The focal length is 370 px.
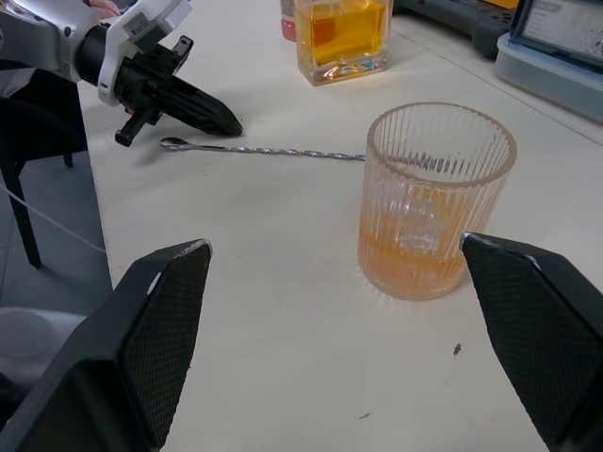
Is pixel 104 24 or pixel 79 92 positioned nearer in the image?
pixel 104 24

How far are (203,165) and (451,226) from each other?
0.692ft

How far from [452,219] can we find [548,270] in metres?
0.099

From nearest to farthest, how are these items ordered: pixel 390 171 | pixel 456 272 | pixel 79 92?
pixel 390 171 → pixel 456 272 → pixel 79 92

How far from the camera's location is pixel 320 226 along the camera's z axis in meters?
0.259

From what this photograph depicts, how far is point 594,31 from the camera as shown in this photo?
0.309m

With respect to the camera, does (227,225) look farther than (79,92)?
No

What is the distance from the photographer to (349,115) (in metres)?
0.354

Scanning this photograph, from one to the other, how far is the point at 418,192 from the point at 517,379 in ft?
0.306

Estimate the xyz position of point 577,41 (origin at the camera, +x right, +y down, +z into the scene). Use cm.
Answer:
(24.6, -16.0, 32.2)

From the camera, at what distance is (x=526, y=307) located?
0.248ft

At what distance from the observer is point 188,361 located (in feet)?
0.282

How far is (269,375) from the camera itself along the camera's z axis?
19.1cm

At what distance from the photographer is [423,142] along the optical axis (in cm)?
20.7

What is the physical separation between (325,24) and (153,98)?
0.178m

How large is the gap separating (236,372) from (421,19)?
0.513 meters

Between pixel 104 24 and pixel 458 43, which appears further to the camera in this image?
pixel 458 43

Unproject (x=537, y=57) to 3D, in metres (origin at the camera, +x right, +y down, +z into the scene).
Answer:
(0.222, -0.154, 0.338)

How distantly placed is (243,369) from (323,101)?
0.903ft

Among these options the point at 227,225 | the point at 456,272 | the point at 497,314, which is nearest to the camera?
the point at 497,314

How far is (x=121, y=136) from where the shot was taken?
0.301 m

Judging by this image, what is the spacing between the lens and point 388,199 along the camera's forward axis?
0.174 m

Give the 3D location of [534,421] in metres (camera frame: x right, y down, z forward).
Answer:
(0.049, 0.041, 0.075)
